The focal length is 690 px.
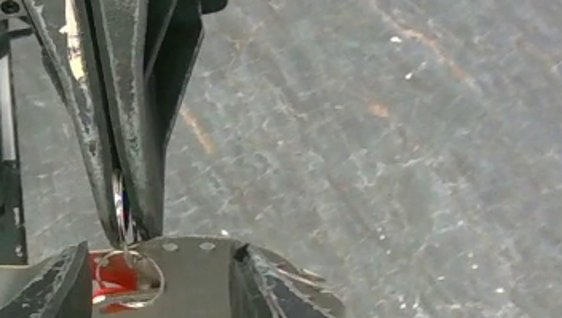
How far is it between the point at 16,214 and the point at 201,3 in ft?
1.273

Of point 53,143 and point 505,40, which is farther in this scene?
point 505,40

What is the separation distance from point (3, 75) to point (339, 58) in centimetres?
32.3

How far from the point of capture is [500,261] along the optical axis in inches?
23.73

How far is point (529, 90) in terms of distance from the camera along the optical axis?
718 millimetres

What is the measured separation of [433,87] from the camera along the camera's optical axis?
698 millimetres

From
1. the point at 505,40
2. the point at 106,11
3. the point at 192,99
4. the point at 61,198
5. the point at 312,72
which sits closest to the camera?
the point at 106,11

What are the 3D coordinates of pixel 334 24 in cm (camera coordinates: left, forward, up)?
(-5.0, 72.3, 13.6)

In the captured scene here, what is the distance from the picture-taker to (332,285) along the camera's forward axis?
560 millimetres

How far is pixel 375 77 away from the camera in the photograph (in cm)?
69.2

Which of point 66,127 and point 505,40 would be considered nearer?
point 66,127

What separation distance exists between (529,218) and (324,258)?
18.8 cm

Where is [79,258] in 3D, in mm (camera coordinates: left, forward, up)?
(39, 129, -19)

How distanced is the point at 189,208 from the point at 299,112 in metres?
0.147

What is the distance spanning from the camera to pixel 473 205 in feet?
2.064

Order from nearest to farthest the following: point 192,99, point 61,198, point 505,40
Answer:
point 61,198, point 192,99, point 505,40

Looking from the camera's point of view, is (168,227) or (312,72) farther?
(312,72)

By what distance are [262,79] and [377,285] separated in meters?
0.222

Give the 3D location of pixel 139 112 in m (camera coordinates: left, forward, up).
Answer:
(0.034, 0.160, 0.011)

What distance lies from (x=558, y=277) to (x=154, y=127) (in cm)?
51.0

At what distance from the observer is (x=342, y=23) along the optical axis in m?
0.725

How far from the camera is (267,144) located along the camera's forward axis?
0.624 metres

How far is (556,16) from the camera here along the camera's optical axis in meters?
0.785
